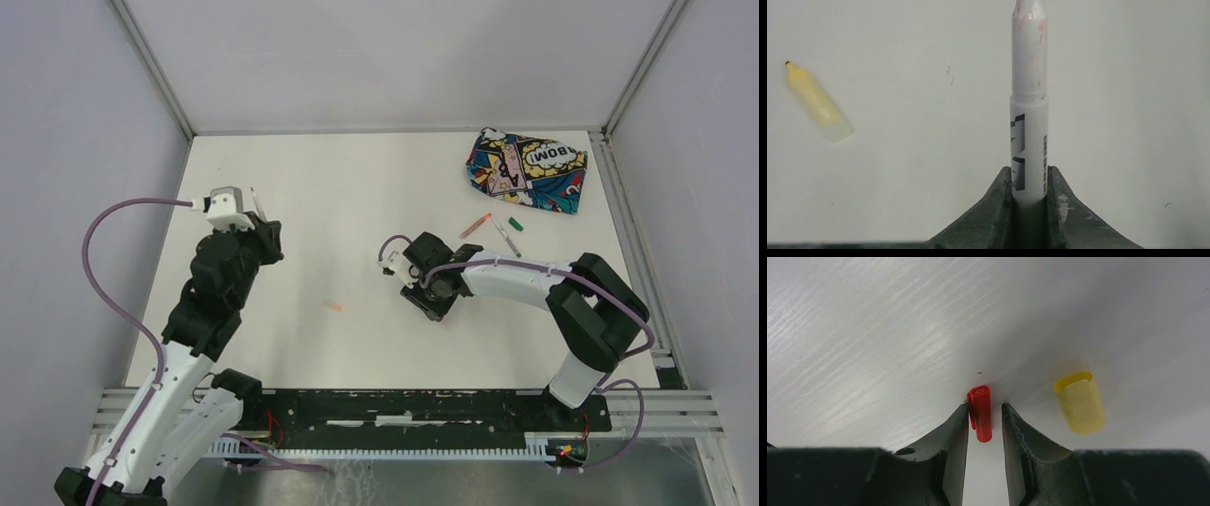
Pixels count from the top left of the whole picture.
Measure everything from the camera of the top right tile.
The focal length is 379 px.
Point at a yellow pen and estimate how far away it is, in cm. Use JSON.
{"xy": [817, 100], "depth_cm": 37.6}
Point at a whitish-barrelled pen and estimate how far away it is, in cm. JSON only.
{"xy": [1030, 90], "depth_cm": 8.9}
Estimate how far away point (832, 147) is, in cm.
37.0
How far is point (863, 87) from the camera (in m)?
0.408
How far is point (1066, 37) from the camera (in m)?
0.534
